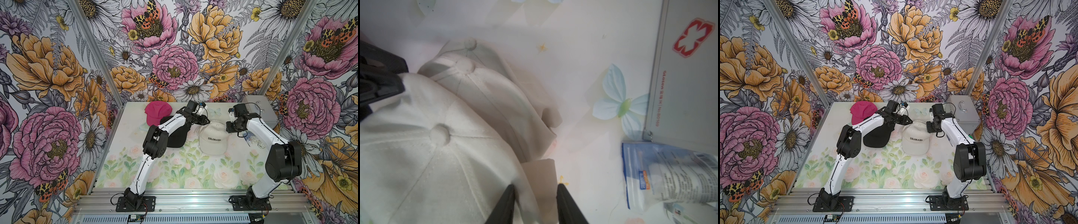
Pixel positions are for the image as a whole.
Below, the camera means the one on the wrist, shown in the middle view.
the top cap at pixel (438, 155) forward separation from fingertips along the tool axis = 0.010m
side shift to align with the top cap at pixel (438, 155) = 0.075m left
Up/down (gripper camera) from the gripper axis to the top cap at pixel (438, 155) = Up
